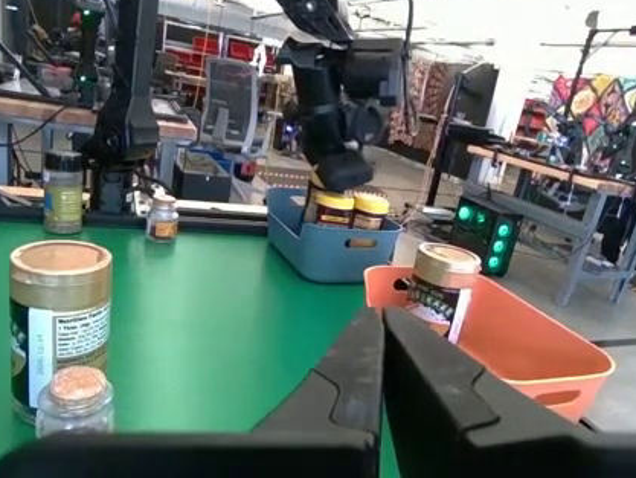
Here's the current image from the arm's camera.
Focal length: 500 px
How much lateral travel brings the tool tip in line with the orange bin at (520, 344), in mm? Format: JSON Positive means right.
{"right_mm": 175}
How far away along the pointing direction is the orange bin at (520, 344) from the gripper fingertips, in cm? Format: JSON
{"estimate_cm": 31.1}
